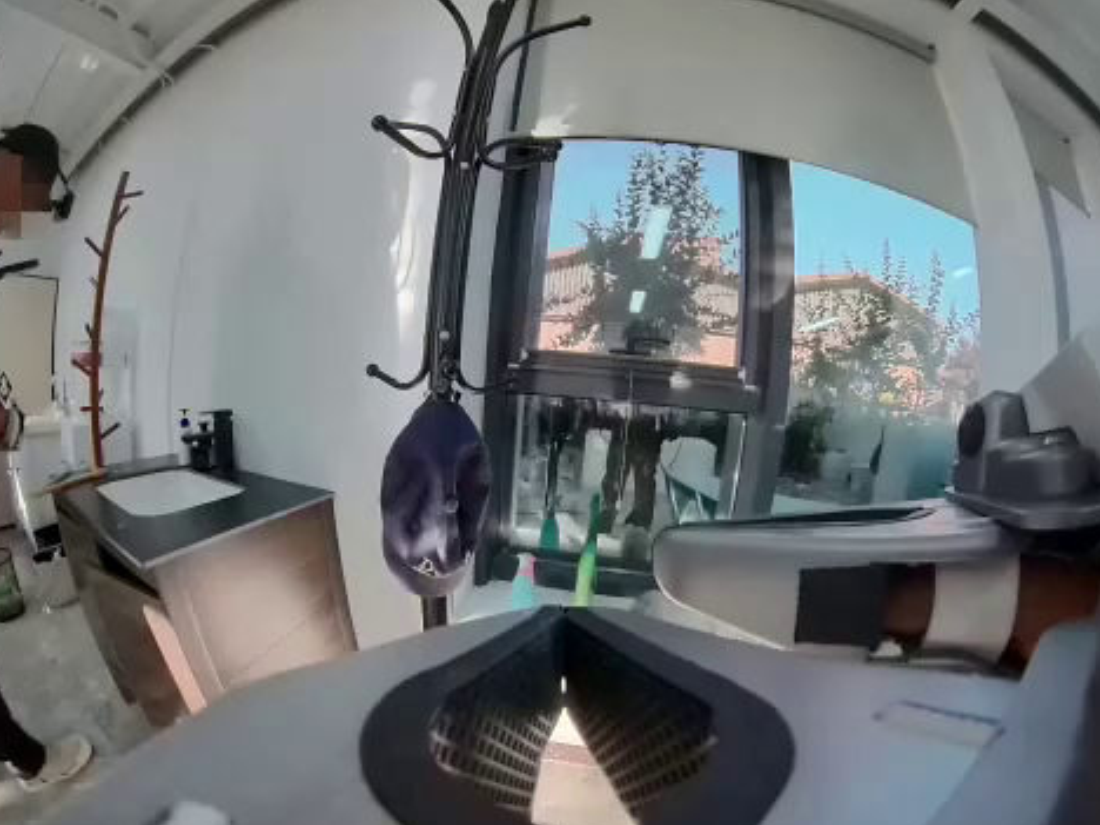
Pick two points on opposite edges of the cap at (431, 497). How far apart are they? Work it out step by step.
Actual size ≈ 12.3 cm
Edges: (381, 486), (484, 509)
Size in pixels = sqrt((484 - 381)^2 + (509 - 486)^2) = 106 px
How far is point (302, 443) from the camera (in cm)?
77.7
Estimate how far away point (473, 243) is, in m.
0.777
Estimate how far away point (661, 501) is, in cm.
114.7
